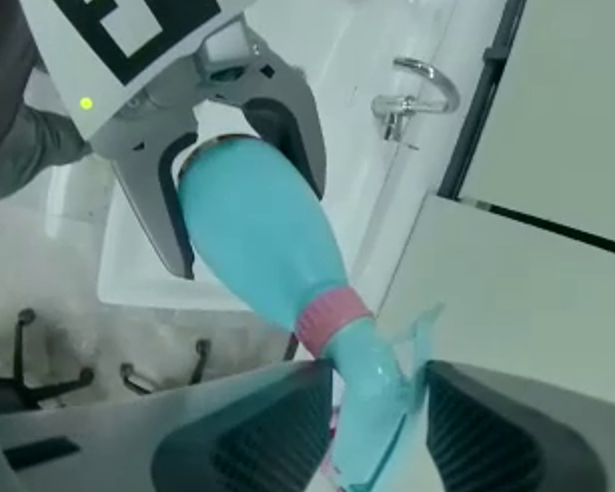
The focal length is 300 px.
Question: Checking: how far is the bottle @ (x=251, y=221) from my camera right now? Answer in centimetres.
Answer: 16.0 cm

Question: How far away does the spot at (x=477, y=345) sit from the point where this was shot? Answer in centimetres.
Answer: 111.5 cm

Question: Calculate the distance from the spot at (x=275, y=295) to the spot at (x=541, y=79). Answer in centimetres.
Answer: 154.0 cm

